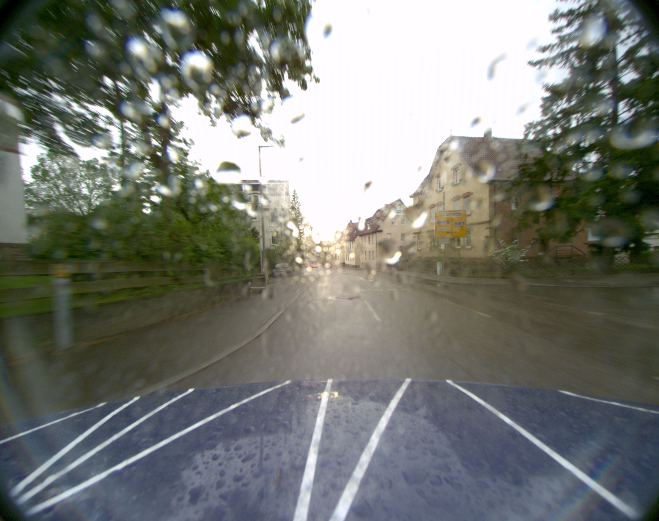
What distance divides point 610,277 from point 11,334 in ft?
64.4

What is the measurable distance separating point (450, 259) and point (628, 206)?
12.7 meters

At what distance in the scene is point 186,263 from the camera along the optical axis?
6571mm

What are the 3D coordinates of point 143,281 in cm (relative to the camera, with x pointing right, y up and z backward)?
(-480, -49, -593)

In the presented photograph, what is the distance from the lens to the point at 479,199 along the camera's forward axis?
760 inches

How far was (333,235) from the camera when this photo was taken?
77.0 metres

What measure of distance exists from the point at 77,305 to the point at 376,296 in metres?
8.95

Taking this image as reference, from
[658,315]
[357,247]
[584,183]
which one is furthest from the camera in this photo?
[357,247]

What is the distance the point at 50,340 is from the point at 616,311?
1261cm

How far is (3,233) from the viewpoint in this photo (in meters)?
10.5

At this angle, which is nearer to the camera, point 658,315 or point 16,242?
point 658,315

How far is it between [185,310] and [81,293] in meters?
2.29

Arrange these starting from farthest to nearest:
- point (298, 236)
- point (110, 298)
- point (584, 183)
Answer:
point (298, 236), point (584, 183), point (110, 298)

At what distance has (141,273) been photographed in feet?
18.6

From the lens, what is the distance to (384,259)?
41.8 m

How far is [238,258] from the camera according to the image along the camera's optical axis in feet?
33.9

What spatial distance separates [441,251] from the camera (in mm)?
24213

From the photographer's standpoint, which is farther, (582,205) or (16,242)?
(16,242)

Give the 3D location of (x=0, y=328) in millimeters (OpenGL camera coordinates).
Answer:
(-4844, -954, -3389)

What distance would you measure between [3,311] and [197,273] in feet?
13.6

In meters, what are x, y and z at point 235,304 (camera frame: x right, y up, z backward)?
(-3.77, -1.62, -9.14)

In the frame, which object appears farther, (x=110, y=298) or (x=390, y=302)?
(x=390, y=302)

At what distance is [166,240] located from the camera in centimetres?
649
